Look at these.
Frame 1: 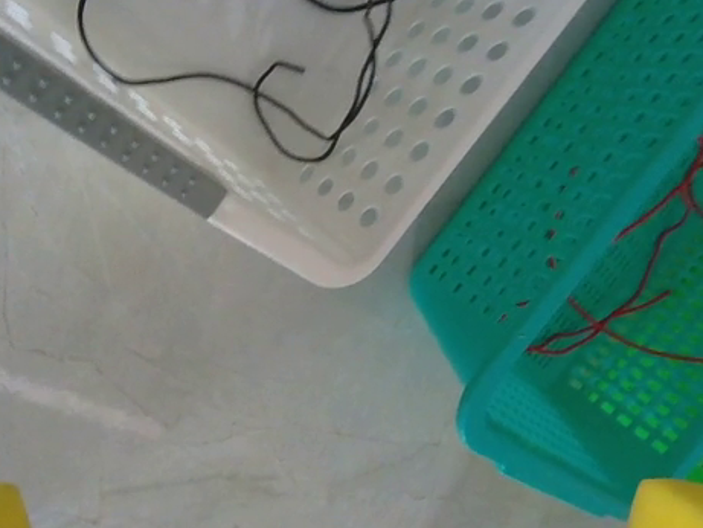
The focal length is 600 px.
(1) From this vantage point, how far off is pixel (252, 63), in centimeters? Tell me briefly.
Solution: Somewhere near 24.0 centimetres.
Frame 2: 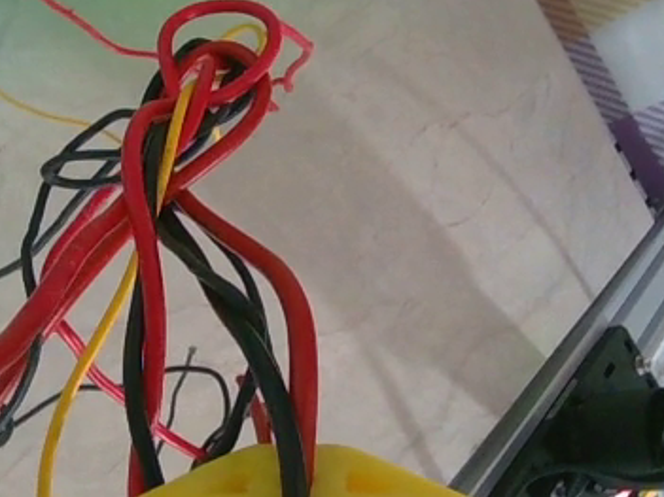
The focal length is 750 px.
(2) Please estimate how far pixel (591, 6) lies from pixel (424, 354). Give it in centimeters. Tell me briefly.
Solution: Just about 41.6 centimetres.
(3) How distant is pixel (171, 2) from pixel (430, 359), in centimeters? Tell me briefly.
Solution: Straight line: 25.7 centimetres.
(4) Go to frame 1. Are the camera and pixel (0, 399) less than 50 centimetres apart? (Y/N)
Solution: Y
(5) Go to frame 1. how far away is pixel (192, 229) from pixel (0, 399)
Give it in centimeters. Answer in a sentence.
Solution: My estimate is 11.2 centimetres.
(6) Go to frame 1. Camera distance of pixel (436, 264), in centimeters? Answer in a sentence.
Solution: The depth is 32.2 centimetres.
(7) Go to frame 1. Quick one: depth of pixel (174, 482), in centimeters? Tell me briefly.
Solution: About 32.2 centimetres from the camera.
